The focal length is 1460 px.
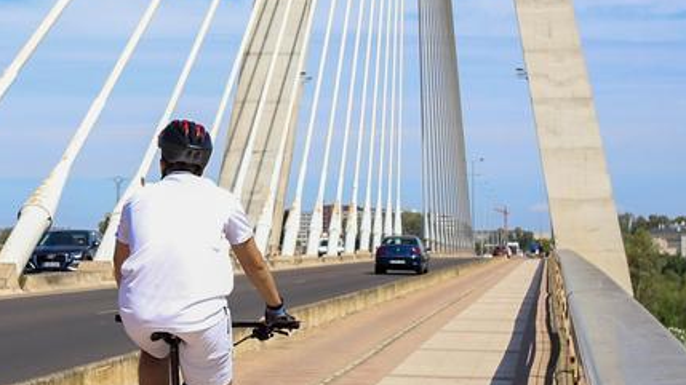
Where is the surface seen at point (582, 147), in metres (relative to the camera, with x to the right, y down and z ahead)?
(3.06, -0.57, 18.71)

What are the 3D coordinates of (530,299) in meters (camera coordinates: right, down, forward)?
(4.00, 2.29, 31.28)

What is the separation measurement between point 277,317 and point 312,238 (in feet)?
182

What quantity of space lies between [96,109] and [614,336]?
21.0 meters

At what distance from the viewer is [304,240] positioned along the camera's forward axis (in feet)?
229

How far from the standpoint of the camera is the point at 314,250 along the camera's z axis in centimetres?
6101

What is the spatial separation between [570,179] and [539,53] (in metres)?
1.69

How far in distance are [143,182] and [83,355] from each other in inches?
409

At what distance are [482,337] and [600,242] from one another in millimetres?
1968

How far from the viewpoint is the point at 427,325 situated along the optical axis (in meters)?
21.9

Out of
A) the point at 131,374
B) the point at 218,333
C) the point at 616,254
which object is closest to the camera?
the point at 218,333

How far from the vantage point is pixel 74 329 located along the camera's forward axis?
1953cm

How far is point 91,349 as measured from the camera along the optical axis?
1632 centimetres

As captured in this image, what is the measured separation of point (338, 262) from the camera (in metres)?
62.1

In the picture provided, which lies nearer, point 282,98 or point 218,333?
point 218,333

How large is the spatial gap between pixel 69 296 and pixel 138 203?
24.6m

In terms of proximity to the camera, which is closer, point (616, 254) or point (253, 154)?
point (616, 254)

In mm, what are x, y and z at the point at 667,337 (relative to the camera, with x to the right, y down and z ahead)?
(1046, 469, 4726)

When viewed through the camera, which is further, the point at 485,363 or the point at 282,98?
the point at 282,98

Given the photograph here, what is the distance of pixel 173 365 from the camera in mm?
4961

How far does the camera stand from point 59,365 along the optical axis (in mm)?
14223

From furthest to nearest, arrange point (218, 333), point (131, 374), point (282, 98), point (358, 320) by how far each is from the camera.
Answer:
1. point (282, 98)
2. point (358, 320)
3. point (131, 374)
4. point (218, 333)

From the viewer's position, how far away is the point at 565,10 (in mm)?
19013
